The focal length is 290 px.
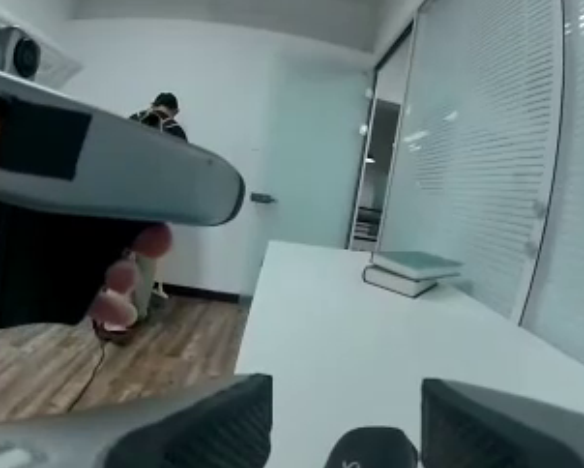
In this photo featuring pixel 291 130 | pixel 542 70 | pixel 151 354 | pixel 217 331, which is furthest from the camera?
pixel 291 130

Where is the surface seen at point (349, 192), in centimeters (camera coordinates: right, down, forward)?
(50.3, -37.4, 254.2)

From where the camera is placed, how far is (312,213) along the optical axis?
101.21 inches

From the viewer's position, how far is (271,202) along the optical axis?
2.550 meters

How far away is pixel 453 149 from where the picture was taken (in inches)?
38.59

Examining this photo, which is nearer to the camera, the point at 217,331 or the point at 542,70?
the point at 542,70

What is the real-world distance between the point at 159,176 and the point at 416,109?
5.191ft

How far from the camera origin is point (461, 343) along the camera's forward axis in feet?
1.517

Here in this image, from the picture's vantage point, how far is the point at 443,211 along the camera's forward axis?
100.3 cm

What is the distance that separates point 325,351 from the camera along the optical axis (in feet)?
1.376

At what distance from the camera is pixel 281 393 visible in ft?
1.038

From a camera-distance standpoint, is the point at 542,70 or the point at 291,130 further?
the point at 291,130

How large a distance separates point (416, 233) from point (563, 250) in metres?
0.753

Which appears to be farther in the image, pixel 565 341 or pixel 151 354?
pixel 151 354

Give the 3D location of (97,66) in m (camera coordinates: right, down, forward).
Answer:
(-1.918, -1.566, 2.401)

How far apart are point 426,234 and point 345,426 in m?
1.012

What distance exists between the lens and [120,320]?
0.448ft

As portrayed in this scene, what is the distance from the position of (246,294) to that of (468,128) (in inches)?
90.03

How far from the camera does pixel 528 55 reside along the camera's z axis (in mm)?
588

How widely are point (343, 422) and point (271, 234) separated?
234.6 cm

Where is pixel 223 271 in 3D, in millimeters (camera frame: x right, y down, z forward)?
(-625, 340, 2653)

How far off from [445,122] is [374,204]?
151.2 centimetres

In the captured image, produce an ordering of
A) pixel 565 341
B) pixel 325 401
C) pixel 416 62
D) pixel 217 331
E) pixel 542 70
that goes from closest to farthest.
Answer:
pixel 325 401 < pixel 565 341 < pixel 542 70 < pixel 416 62 < pixel 217 331
